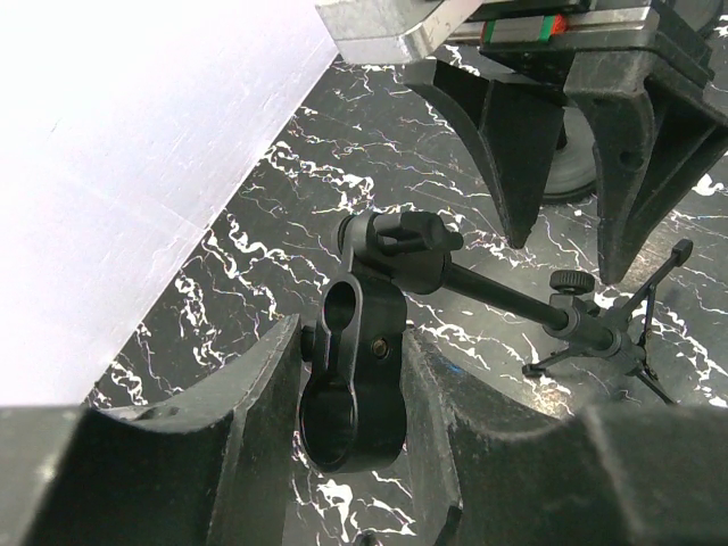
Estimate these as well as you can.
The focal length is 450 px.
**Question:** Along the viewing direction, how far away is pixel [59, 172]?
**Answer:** Its depth is about 52.0 centimetres.

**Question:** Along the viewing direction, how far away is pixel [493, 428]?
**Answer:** Its depth is about 6.1 centimetres.

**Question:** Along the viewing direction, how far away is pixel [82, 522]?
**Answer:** Its depth is about 3.4 centimetres.

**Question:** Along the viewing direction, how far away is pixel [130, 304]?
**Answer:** Its depth is about 65.6 centimetres.

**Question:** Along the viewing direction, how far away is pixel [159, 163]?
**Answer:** Its depth is about 59.3 centimetres.

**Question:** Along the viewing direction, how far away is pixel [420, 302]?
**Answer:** Its depth is about 47.3 centimetres.

